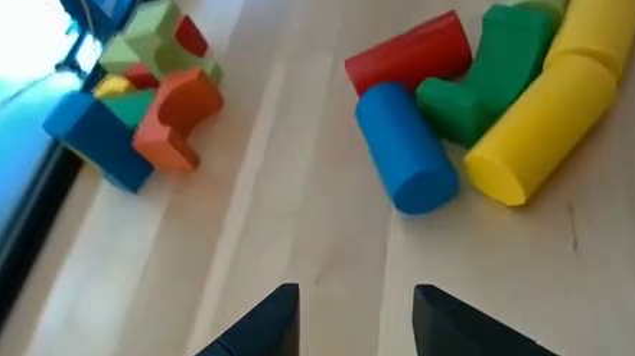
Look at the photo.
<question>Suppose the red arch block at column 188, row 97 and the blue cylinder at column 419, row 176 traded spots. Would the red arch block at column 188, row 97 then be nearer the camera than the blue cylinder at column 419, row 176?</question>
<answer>yes</answer>
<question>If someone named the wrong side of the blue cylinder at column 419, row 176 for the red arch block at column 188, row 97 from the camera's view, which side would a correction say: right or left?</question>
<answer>left</answer>
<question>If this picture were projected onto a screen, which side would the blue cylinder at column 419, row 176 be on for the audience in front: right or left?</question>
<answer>right</answer>
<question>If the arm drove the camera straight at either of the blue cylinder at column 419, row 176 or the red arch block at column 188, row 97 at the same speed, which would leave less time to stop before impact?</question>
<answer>the blue cylinder</answer>
